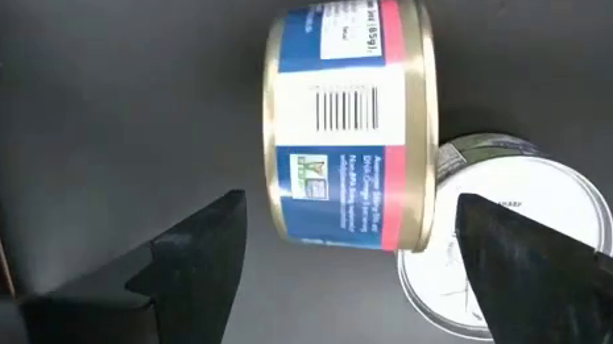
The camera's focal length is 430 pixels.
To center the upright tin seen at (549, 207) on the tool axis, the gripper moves 3 inches to the right and 1 inch down.
